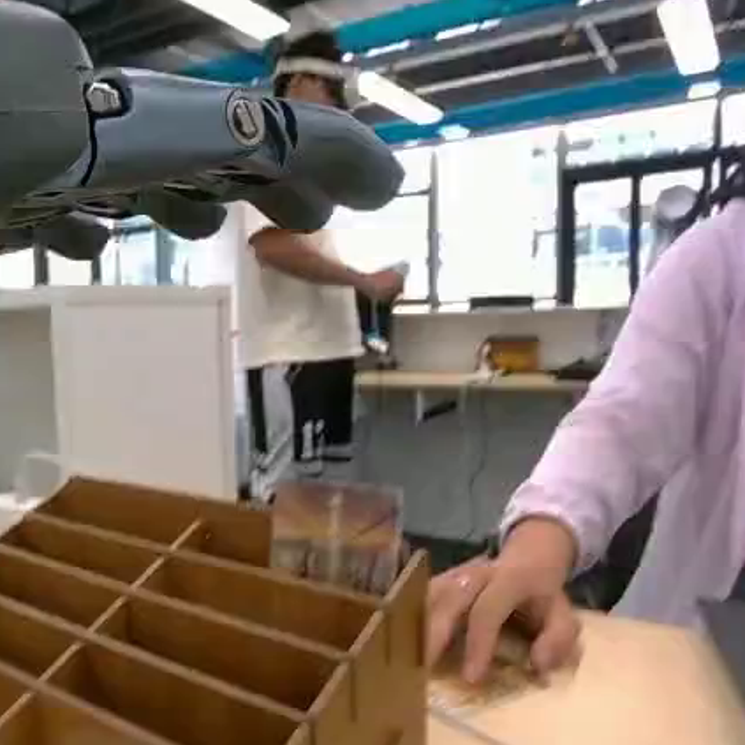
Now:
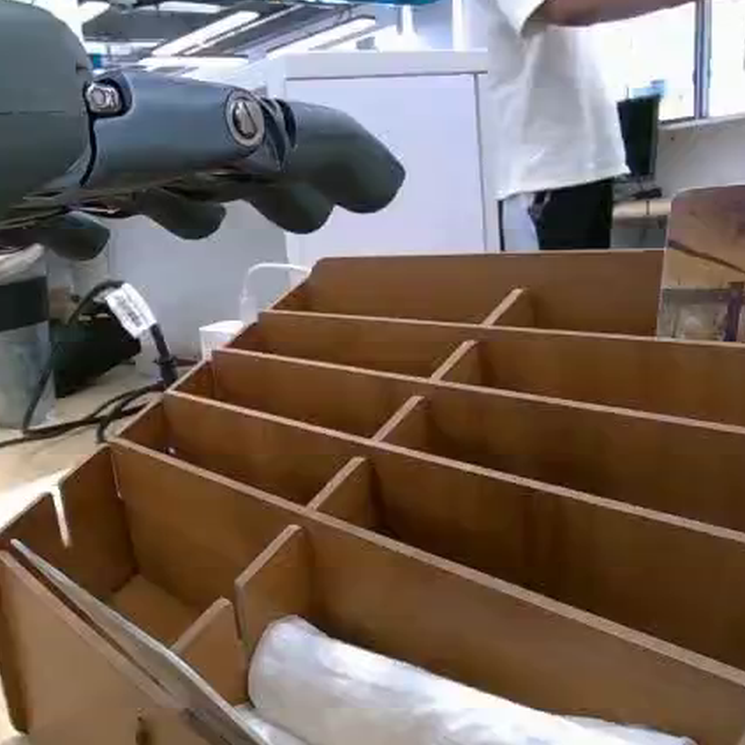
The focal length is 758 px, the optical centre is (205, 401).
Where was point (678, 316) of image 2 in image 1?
[280, 555]
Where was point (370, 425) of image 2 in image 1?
[90, 617]
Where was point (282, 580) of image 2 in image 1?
[16, 732]
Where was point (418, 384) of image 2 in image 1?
[123, 590]
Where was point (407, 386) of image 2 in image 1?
[117, 590]
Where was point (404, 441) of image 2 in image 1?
[109, 631]
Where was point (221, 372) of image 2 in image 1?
out of view
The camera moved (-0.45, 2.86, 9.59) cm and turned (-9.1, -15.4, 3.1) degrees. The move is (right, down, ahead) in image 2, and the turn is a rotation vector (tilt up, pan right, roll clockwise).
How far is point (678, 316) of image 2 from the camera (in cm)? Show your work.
Match in image 1: (280, 555)
Lens distortion: small
Corrected for the turn = (280, 555) rotated by (9.1, 15.4, -3.1) degrees = (499, 428)
Disparity in x = 499 - 678 = -179 px
Pixels from centre = 499 - 205 = 294 px
Depth = (focal length * move right - pixels from centre * move ahead) / disparity = (758 * (-0.45) - 294 * 9.59) / (-179) = (-341.1 - 2819.46) / (-179) = -3160.56 / (-179) = 17.7 cm
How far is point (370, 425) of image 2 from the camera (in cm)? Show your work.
Match in image 1: (90, 617)
Lens distortion: small
Corrected for the turn = (90, 617) rotated by (9.1, 15.4, -3.1) degrees = (304, 491)
Disparity in x = 304 - 370 = -66 px
Pixels from centre = 304 - 205 = 99 px
Depth = (focal length * move right - pixels from centre * move ahead) / disparity = (758 * (-0.45) - 99 * 9.59) / (-66) = (-341.1 - 949.41) / (-66) = -1290.51 / (-66) = 19.6 cm
